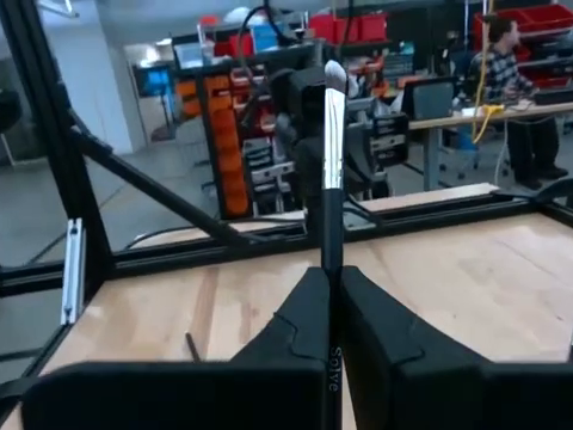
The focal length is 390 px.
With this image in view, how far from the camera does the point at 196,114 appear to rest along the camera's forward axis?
2523 mm

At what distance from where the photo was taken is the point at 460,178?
3352 millimetres

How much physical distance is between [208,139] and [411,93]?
1.240 m

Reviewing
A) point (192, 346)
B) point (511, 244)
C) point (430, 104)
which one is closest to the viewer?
point (192, 346)

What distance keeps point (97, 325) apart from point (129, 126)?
4647 mm

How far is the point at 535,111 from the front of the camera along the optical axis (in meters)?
2.086

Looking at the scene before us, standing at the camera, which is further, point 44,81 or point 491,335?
point 44,81

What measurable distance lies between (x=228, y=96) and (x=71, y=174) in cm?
192.3

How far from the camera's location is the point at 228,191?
256.6 centimetres

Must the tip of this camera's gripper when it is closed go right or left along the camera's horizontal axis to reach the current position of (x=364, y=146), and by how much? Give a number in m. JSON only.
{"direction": "right", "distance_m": 0.065}

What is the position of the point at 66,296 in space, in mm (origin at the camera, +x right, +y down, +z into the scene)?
(-295, 110, 520)

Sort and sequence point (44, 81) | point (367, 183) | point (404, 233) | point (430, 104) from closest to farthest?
1. point (367, 183)
2. point (44, 81)
3. point (404, 233)
4. point (430, 104)

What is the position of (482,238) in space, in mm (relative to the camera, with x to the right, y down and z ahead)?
(295, 35, 573)

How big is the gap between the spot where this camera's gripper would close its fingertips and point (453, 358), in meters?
0.052

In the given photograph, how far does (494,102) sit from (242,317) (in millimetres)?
2384

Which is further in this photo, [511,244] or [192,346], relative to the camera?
[511,244]

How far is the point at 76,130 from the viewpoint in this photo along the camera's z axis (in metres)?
0.527

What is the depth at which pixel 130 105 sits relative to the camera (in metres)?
4.582

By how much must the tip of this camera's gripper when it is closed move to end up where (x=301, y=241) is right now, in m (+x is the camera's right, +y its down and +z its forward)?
(0.012, 0.024, 0.506)

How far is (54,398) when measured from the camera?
36 mm

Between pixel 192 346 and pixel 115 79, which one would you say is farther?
pixel 115 79

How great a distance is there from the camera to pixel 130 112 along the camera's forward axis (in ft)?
15.121

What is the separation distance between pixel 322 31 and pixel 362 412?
215.7 cm

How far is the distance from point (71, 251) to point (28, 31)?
286 millimetres

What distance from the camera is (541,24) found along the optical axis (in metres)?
3.516

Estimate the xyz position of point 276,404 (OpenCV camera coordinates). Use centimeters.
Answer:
(-0.1, 1.7, 3.5)

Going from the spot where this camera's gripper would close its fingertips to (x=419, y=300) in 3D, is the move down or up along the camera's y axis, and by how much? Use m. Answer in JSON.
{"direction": "down", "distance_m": 0.081}
